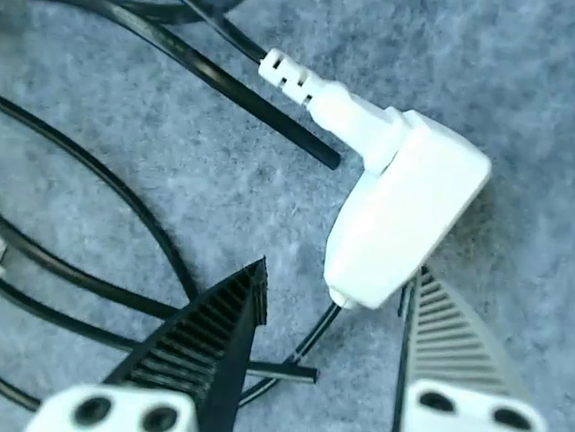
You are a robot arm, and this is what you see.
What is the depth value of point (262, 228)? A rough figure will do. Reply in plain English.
About 135 mm from the camera.
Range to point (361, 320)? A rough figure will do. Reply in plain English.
Somewhere near 138 mm.
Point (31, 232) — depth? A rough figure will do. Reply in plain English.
154 mm or so.
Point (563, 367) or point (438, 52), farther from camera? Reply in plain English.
Point (563, 367) sits farther back.
